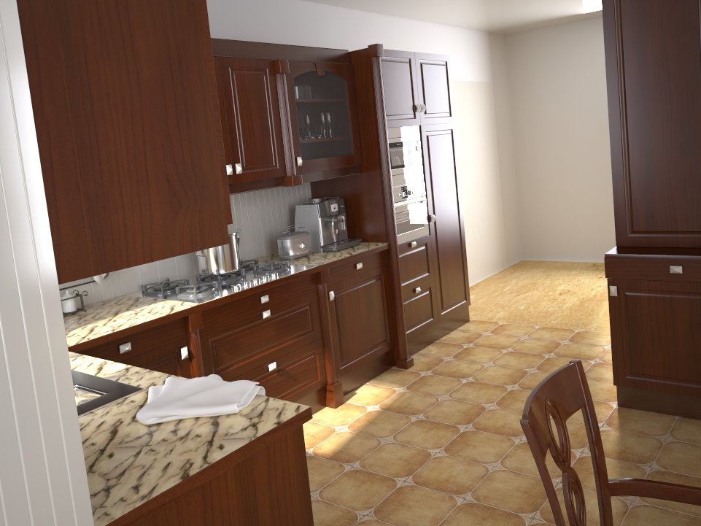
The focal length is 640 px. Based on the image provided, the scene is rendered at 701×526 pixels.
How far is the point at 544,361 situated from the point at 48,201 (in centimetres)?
349

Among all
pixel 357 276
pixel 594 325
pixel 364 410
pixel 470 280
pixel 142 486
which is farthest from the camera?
pixel 470 280

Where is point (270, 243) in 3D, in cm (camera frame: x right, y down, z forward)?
(-51, -13, 408)

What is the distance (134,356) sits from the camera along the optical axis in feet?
8.77

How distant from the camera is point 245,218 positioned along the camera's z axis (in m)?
3.90

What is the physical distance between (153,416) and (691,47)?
2755mm

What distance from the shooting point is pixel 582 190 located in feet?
21.8

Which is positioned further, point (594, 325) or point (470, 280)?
point (470, 280)

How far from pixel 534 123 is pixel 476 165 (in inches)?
40.4

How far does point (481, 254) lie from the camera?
21.1 ft

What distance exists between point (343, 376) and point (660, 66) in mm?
2328

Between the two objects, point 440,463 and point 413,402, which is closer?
point 440,463

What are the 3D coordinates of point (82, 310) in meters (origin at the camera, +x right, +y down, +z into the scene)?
(-1.22, 0.21, 2.94)

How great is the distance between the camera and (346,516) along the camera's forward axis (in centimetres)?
262

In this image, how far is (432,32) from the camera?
18.3ft

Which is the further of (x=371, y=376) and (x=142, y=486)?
(x=371, y=376)

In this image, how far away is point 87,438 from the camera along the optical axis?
158 cm

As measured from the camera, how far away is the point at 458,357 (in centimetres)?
427

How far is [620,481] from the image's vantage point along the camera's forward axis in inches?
55.4

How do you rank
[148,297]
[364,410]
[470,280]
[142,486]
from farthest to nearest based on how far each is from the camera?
[470,280] → [364,410] → [148,297] → [142,486]

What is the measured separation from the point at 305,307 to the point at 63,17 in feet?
8.22

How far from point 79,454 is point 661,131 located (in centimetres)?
289

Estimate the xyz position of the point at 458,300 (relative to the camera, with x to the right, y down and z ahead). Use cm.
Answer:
(81, 27, 486)
